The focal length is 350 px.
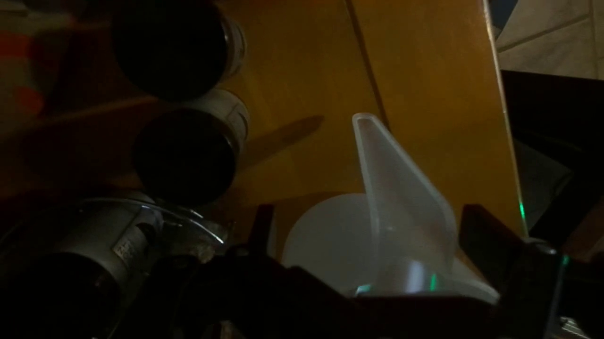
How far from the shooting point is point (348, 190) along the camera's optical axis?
256 mm

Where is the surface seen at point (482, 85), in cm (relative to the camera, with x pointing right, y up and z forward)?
(12.1, 5.8, 23.5)

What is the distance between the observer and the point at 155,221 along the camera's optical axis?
223 mm

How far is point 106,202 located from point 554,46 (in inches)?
46.28

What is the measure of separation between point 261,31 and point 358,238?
0.518ft

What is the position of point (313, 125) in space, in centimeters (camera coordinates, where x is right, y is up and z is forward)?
(0.6, 3.1, 23.7)

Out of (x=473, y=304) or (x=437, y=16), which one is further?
(x=437, y=16)

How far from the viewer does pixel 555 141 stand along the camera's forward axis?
1.826 feet

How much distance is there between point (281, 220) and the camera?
0.855ft

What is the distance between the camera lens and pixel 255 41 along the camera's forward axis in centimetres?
21.6

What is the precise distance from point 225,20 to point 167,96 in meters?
0.04

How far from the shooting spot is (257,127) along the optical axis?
9.25 inches

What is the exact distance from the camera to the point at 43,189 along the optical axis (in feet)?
0.79

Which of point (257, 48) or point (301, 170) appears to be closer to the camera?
point (257, 48)

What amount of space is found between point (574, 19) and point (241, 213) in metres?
1.13

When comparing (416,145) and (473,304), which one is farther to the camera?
(416,145)

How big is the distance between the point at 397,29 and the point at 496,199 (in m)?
0.15

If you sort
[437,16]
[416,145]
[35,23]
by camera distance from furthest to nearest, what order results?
1. [416,145]
2. [437,16]
3. [35,23]

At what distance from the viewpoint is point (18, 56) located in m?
0.19

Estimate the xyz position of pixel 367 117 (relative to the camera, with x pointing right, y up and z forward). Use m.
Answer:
(0.041, 0.035, 0.228)

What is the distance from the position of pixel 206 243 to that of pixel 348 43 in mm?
154

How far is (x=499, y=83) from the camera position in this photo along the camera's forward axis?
23.6 centimetres

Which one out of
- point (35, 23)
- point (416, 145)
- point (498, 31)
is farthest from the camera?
point (498, 31)
